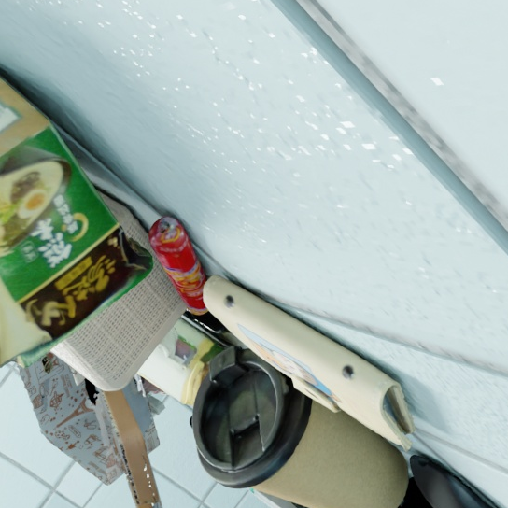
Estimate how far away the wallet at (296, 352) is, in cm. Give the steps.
Edges: (203, 300), (415, 427)
Actual size: about 13.1 cm
Size in pixels = sqrt((415 - 203)^2 + (427 - 300)^2) = 247 px
Focal length: about 860 px
Depth = focal length * actual size / size in pixels = 860 * 13.1 / 247 = 45.6 cm
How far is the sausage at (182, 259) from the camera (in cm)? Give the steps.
Edges: (158, 219), (205, 313)
Actual size: about 5.8 cm
Size in pixels = sqrt((205 - 158)^2 + (313 - 219)^2) = 105 px
Depth = focal length * actual size / size in pixels = 860 * 5.8 / 105 = 47.5 cm
